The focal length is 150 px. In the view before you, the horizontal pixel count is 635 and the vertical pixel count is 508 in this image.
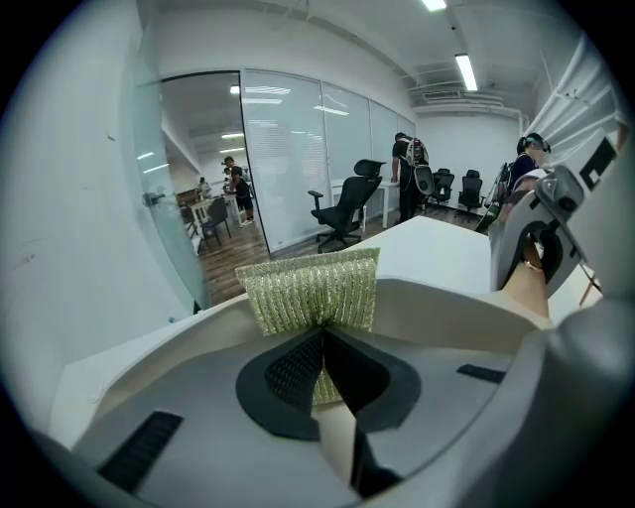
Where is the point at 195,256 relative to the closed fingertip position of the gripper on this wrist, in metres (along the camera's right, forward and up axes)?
(-1.363, 1.266, 0.012)

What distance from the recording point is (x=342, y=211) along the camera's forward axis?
1581mm

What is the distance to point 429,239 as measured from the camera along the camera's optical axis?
38.7cm

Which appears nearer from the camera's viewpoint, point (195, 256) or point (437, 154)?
point (195, 256)

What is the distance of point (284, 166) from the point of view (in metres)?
1.75

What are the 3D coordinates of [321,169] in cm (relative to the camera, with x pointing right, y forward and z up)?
(3.8, 206.9, 124.9)

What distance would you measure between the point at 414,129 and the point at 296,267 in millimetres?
5202

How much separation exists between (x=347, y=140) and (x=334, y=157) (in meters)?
0.42

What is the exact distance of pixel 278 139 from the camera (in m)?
1.56

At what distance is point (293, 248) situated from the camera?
2126 millimetres

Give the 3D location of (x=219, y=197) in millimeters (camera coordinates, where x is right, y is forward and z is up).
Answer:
(-1662, 2155, 916)

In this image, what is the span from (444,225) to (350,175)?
7.571 feet

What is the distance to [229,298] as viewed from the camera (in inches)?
51.81

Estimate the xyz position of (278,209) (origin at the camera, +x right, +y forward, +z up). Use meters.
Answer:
(-0.547, 1.915, 0.571)

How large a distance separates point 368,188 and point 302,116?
1.38 meters

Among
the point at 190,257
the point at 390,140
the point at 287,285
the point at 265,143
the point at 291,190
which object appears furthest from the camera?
the point at 390,140

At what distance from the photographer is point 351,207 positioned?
154.0 cm

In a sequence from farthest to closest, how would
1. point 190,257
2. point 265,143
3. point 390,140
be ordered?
point 390,140
point 265,143
point 190,257

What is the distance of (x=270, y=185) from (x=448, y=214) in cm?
420.6

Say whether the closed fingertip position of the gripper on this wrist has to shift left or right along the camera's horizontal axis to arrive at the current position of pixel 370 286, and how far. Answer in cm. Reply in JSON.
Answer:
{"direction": "right", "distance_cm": 3.3}

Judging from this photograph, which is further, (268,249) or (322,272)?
(268,249)

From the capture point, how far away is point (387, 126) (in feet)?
8.05

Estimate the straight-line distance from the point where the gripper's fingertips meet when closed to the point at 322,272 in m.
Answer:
0.04

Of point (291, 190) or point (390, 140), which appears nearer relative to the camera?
point (291, 190)

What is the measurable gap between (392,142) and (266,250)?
11.391ft

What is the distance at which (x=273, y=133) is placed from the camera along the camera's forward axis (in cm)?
149.9
